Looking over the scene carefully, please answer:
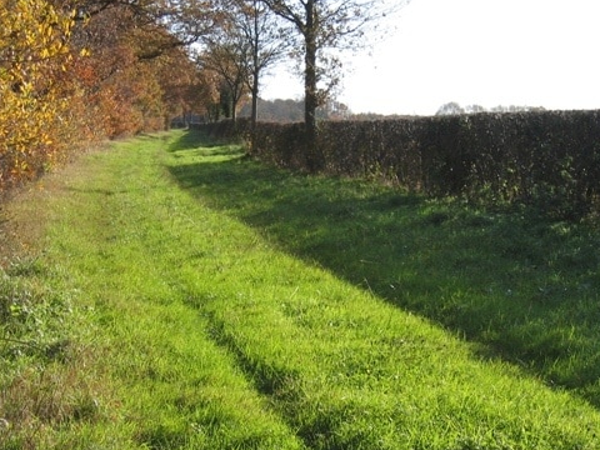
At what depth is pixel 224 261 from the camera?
364 inches

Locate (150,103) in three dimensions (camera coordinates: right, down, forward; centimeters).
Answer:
(-1255, -1023, 5454)

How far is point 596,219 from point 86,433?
869cm

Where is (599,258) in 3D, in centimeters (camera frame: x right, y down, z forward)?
(392, 43, 853)

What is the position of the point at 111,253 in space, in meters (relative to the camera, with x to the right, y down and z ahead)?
(-2.85, 0.43, 9.77)

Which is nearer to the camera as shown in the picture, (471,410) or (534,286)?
(471,410)

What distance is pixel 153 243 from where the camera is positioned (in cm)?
1066

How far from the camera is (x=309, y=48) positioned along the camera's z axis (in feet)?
65.5

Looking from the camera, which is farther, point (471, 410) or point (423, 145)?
point (423, 145)

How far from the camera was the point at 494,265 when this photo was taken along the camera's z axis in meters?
8.66

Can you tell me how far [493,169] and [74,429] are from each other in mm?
10278

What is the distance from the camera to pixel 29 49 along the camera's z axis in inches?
270

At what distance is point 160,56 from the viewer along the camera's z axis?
29.5m

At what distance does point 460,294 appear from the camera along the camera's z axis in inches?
295

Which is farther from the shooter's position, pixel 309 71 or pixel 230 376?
pixel 309 71

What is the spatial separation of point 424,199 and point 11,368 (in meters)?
10.0

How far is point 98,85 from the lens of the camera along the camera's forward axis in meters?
26.1

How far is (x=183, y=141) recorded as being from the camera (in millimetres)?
53613

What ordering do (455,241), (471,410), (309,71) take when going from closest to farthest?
(471,410)
(455,241)
(309,71)

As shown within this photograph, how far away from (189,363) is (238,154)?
90.6 feet

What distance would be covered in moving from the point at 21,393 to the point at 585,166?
917 centimetres

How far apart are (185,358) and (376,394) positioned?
1738 mm

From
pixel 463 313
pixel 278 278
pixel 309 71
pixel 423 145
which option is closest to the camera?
pixel 463 313
